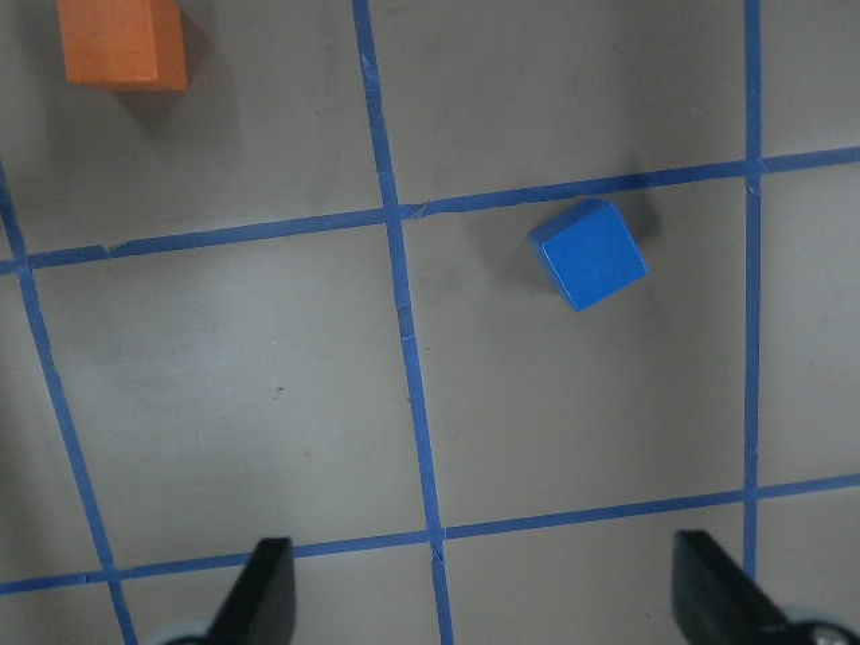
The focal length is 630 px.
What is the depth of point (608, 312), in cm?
42.8
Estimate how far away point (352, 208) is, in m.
0.406
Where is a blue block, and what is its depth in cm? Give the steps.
Position in the image: (586, 249)
Endpoints: (549, 274), (628, 230)
Apparent span = √((628 - 549)² + (274 - 230)²) = 90 px
Real span ≈ 5.1 cm
Depth = focal length × real span / apparent span = 630 × 5.1 / 90 = 35.7 cm
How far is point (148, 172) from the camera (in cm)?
39.7
